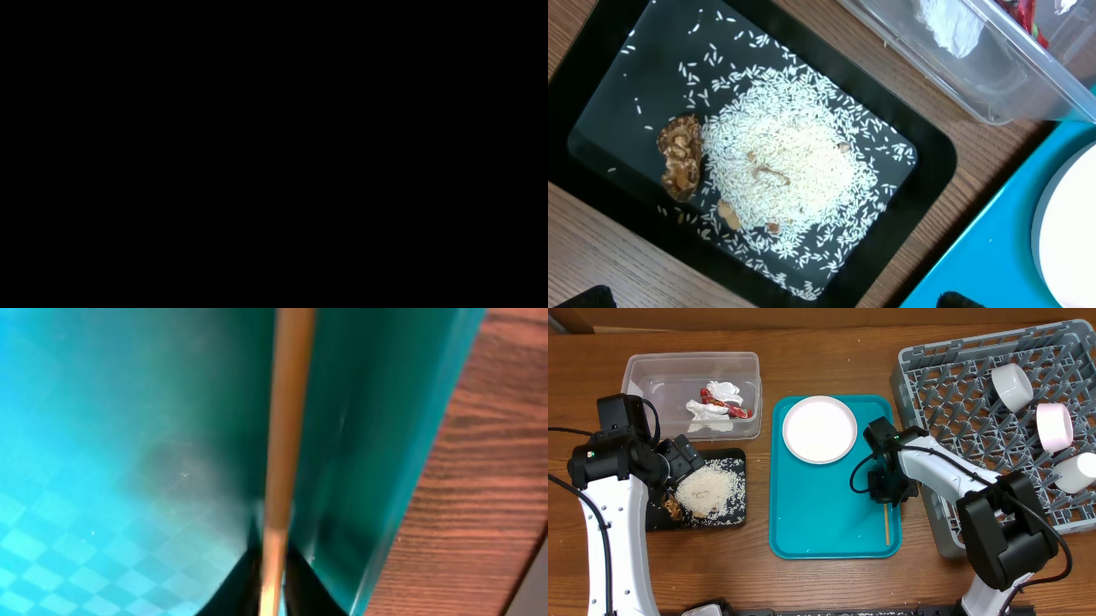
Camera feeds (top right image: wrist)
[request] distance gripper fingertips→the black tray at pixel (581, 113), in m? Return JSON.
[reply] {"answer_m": 0.237}
